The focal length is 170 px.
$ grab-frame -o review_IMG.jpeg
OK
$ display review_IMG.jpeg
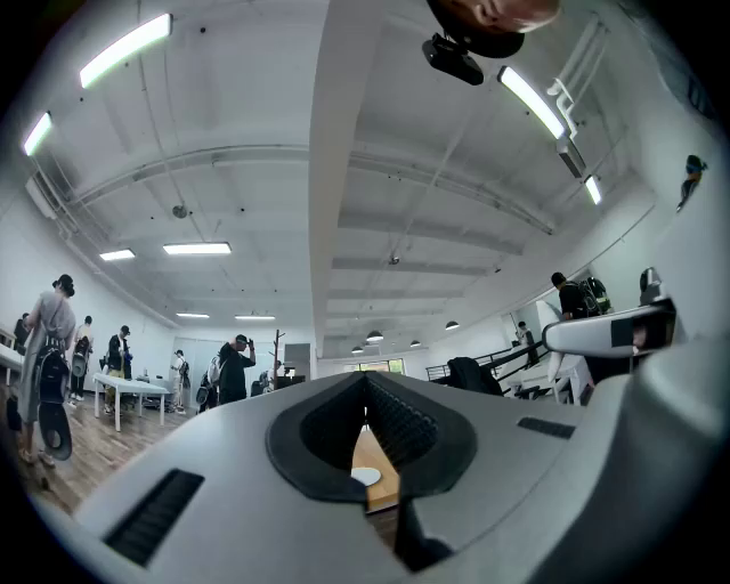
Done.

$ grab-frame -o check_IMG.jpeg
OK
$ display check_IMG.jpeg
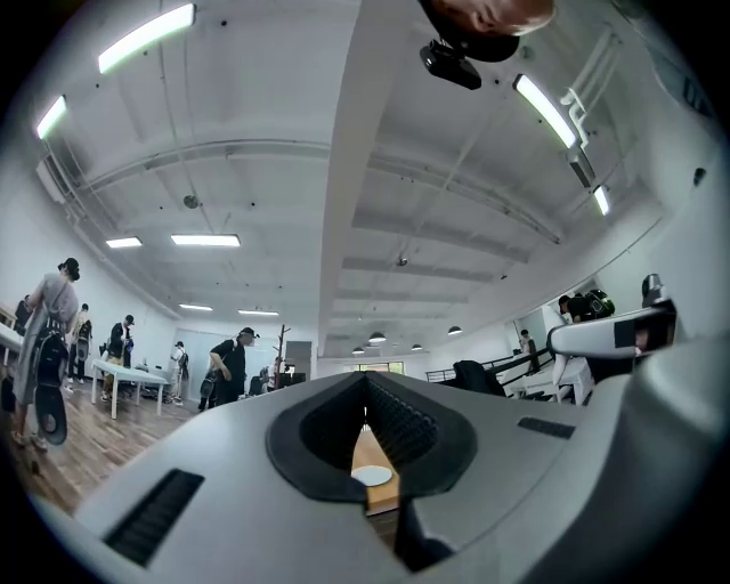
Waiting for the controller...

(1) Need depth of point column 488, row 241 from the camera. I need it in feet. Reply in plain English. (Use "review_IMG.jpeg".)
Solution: 12.9 feet or so.
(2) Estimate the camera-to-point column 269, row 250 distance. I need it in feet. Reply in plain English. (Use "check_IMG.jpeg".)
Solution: About 11.6 feet from the camera.
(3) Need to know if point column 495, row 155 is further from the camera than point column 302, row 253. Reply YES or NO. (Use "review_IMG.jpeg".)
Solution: NO
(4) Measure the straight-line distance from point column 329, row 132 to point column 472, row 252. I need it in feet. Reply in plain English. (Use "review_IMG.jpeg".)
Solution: Approximately 16.3 feet.
